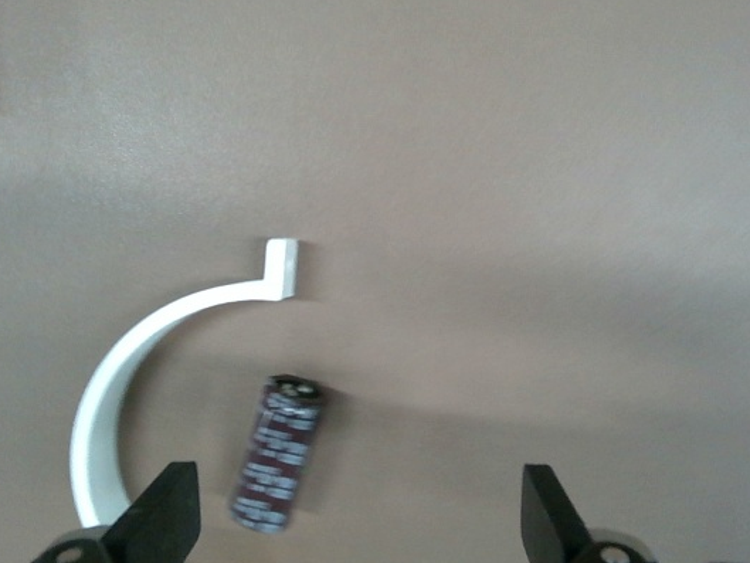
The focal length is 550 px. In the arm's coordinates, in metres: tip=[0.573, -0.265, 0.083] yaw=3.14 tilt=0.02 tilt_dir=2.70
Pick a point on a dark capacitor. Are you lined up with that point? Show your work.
Dark capacitor: at (278, 453)
Going straight down, the gripper lands at: (369, 401)
Error right in the image ≈ -0.037 m
Error up in the image ≈ -0.013 m
Image right, in the arm's axes = (cos(yaw), sin(yaw)) = (cos(3.14), sin(3.14)) = (-1.000, 0.002)
Image up, in the arm's axes = (-sin(yaw), cos(yaw)) = (-0.002, -1.000)
Move = error right × image right + error up × image up = -0.037 × (-1.000, 0.002) + (-0.013) × (-0.002, -1.000) = (0.037, 0.013) m
Target = tip + move = (0.573, -0.265) + (0.037, 0.013) = (0.610, -0.252) m
Length of the move = √(0.037² + 0.013²) = 0.039 m
Lined up (within 0.02 m)? 0.039 ≥ 0.02, so no
